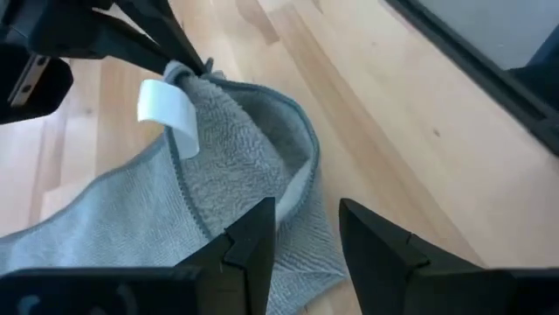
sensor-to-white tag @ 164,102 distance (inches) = 4.6
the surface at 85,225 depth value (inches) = 7.6
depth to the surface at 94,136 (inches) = 9.4
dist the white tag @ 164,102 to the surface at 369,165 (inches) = 4.6
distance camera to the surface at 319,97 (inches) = 8.1
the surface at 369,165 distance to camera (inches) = 6.7
